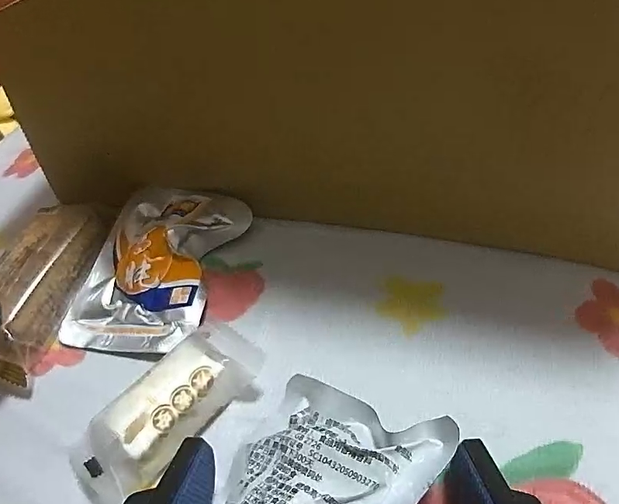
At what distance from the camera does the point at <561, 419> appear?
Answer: 12.1 centimeters
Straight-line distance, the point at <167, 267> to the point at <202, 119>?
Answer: 6.0 centimeters
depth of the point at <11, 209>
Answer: 27.4 centimeters
